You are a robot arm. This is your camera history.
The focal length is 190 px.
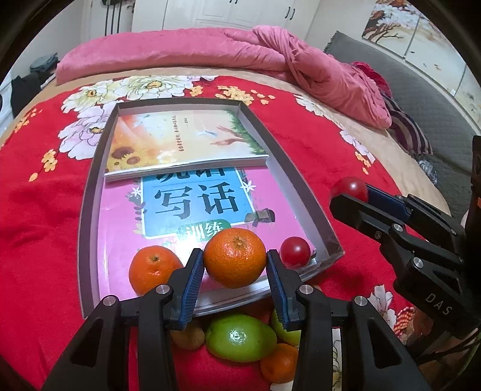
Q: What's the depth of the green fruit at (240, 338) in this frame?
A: 10.2cm
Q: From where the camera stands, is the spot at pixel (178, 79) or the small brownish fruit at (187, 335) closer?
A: The small brownish fruit at (187, 335)
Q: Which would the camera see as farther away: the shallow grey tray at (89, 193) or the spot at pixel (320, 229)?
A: The spot at pixel (320, 229)
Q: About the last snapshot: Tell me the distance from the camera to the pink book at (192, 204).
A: 18.2cm
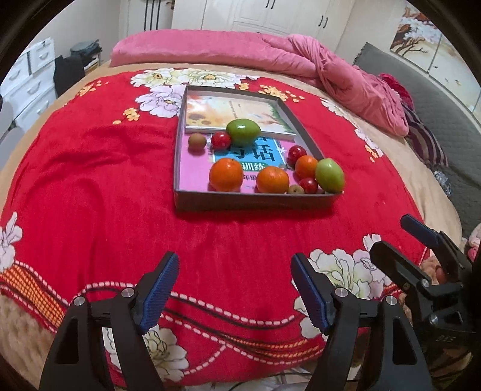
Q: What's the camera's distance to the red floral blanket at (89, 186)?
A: 18.5cm
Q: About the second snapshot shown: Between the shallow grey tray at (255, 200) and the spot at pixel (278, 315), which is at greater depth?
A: The shallow grey tray at (255, 200)
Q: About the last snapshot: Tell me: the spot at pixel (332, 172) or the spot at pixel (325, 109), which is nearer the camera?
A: The spot at pixel (332, 172)
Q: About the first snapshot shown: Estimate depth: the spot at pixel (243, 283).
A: 10.5cm
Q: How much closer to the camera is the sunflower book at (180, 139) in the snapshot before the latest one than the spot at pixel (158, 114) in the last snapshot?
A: 6.2cm
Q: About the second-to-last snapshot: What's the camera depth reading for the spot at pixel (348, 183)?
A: 11.3cm
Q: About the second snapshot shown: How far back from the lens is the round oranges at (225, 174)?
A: 19.8cm
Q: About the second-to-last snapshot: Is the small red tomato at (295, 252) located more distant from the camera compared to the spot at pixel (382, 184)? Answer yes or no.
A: No
